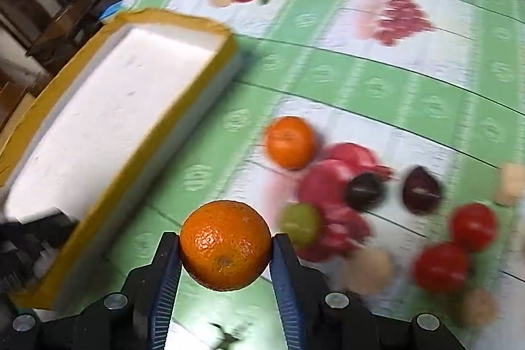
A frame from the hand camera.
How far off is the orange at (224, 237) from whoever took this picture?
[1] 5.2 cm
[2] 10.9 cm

2

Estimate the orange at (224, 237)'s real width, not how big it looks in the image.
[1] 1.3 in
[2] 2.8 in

1

